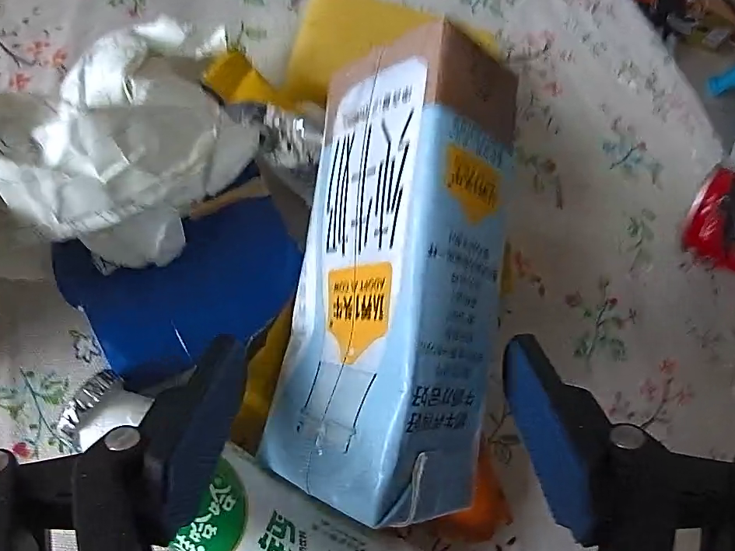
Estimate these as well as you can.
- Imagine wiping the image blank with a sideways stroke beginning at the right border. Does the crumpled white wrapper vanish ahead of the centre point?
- no
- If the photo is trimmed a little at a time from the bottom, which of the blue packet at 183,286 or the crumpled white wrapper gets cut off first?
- the blue packet
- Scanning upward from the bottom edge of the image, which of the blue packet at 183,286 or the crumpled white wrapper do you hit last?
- the crumpled white wrapper
